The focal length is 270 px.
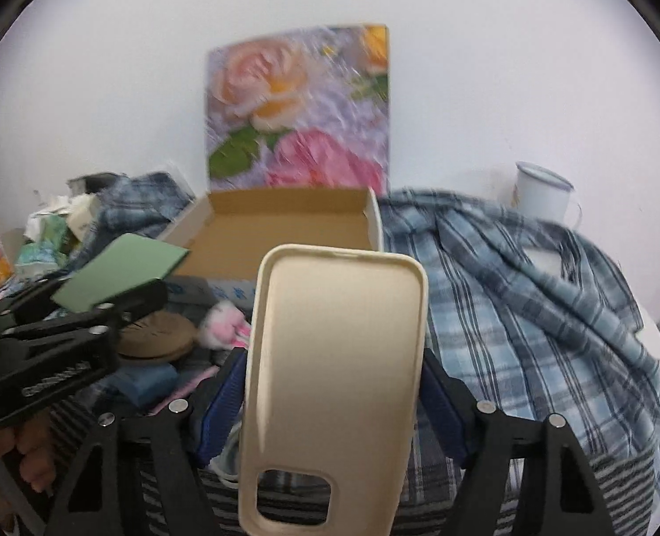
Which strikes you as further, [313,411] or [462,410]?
[313,411]

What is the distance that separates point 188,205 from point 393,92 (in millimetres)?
366

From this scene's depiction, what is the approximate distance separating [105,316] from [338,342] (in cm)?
10.9

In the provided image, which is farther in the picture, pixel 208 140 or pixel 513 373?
pixel 208 140

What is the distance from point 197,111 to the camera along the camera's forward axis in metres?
0.39

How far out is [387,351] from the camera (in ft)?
0.33

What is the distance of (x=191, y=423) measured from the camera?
0.203 feet

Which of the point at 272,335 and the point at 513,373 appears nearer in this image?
the point at 272,335

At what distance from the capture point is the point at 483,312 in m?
0.22

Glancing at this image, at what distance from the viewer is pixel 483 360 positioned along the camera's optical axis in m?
0.18

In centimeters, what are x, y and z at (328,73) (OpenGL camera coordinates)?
(-0.1, 28.0, -31.8)

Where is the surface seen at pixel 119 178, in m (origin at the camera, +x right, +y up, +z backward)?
(-0.438, 0.194, -0.421)

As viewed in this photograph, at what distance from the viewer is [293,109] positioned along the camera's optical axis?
0.35 m

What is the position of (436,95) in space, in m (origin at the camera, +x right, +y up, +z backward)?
(0.169, 0.278, -0.348)

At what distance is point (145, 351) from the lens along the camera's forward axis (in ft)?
0.50

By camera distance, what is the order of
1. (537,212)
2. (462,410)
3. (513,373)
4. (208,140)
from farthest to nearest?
(208,140) > (537,212) > (513,373) > (462,410)

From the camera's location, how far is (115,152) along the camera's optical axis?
0.44 meters

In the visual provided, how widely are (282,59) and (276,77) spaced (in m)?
0.03

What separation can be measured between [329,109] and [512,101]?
1.039 feet

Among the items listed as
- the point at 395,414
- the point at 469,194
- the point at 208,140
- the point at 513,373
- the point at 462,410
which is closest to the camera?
the point at 462,410

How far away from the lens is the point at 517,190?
0.34m

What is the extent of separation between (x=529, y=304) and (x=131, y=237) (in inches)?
13.85

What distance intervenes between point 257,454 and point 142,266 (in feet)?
0.45
